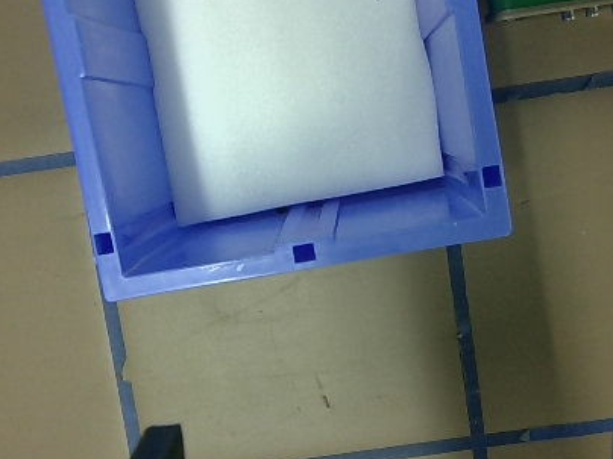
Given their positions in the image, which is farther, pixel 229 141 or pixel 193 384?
pixel 193 384

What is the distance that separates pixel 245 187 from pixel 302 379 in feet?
0.511

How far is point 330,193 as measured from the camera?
0.468 meters

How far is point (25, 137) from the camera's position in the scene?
1.652ft

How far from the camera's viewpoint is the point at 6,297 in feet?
1.738

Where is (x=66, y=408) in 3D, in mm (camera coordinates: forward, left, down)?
(545, 180, 134)

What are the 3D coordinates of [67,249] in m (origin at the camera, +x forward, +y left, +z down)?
(0.519, 0.173, 0.014)

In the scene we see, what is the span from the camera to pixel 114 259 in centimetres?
37.3

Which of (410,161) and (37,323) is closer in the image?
(410,161)

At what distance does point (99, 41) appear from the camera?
1.274ft

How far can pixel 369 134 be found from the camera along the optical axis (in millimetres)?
456

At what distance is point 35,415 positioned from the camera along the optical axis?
54.8 centimetres

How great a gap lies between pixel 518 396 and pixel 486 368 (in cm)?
3.2

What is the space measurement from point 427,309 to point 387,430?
3.87 inches

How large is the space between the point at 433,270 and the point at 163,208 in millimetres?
194

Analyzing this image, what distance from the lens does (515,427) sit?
1.721ft

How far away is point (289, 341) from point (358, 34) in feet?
0.745

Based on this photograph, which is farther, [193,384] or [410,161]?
[193,384]

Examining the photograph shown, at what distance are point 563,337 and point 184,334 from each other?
0.909ft

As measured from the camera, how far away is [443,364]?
1.698 ft

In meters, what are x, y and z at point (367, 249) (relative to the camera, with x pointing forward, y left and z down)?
(0.363, -0.032, 0.010)
